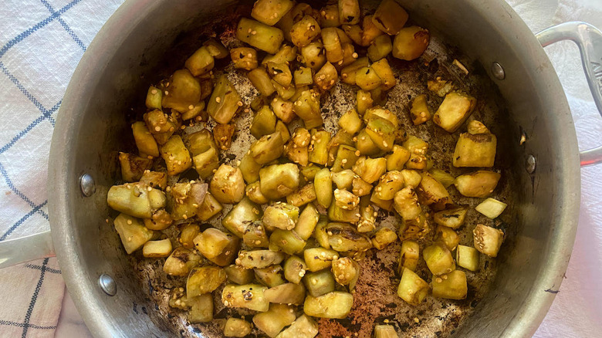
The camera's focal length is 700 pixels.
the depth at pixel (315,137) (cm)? Around 44.3cm.
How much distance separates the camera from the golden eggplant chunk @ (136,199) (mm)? Around 429mm.
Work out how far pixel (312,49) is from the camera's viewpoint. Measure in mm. Around 440mm.
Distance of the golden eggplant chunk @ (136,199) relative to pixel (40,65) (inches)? Around 4.4in.
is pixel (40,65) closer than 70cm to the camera Yep.
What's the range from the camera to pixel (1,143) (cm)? Around 45.5cm.
